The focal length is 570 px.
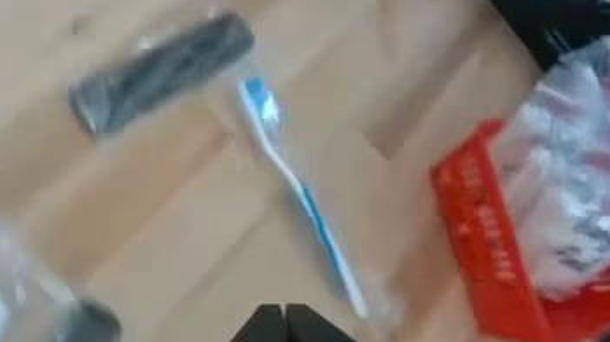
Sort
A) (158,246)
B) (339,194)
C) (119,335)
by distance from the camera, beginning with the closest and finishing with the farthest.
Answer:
(119,335)
(158,246)
(339,194)

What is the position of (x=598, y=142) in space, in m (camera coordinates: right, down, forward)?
(0.194, -0.018, 0.404)

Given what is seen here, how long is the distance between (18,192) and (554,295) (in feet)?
1.174

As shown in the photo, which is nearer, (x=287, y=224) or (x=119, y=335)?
(x=119, y=335)

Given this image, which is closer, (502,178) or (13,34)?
(13,34)

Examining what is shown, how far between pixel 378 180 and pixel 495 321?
12.3cm

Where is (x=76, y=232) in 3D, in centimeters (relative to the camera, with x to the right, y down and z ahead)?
(-11.4, 3.0, 26.9)

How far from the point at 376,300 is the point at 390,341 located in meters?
0.027

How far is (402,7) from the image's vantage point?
0.460 metres

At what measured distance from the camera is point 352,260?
0.358 m

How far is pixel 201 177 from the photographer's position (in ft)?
1.043

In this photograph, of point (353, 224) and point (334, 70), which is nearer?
point (353, 224)

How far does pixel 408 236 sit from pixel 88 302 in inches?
8.55

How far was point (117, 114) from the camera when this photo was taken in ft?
0.989

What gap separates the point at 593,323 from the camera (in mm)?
384

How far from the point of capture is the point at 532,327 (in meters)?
0.360

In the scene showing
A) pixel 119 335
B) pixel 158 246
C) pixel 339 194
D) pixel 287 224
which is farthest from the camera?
pixel 339 194

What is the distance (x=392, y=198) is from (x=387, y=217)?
0.62 inches

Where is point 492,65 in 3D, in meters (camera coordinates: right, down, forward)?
(0.153, -0.086, 0.500)

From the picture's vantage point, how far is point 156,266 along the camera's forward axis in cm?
28.7

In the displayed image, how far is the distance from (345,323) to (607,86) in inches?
10.02

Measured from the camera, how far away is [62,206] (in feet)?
0.884

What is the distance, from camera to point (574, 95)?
16.11 inches
